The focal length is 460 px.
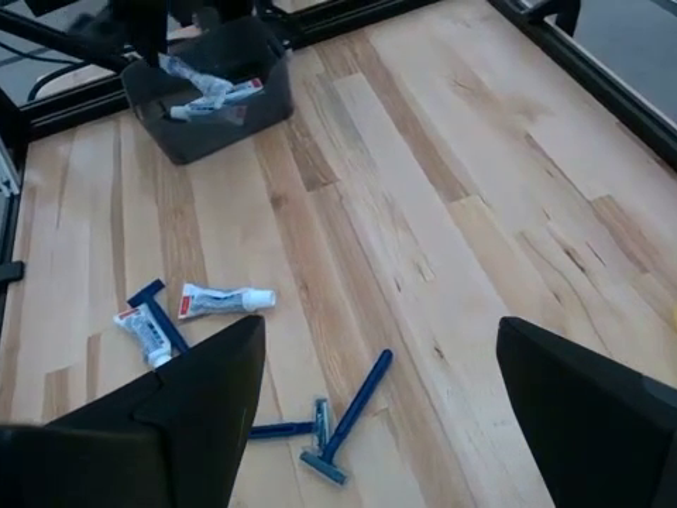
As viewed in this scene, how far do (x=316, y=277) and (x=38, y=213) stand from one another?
0.399 meters

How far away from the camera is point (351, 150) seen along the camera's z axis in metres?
0.562

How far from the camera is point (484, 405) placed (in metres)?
0.369

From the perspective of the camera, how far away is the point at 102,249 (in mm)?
540

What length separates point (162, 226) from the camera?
1.784 feet

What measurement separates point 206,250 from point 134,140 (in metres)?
0.253

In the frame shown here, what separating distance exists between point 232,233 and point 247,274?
0.062 meters

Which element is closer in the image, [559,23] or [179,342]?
[179,342]

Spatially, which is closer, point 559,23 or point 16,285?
point 16,285

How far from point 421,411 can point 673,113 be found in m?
1.791

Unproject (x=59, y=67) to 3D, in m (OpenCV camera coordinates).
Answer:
(-0.481, -0.322, 0.788)

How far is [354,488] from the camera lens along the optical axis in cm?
35.0

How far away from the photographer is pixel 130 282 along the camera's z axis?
50.3 centimetres

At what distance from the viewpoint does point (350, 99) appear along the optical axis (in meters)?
0.618

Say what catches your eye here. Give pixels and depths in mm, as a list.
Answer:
- dark grey bin (209, 88): 609 mm

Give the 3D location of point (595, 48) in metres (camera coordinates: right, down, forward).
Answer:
(1.064, -0.849, 1.887)

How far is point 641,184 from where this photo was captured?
46.3 centimetres

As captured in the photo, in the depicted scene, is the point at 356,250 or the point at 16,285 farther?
the point at 16,285
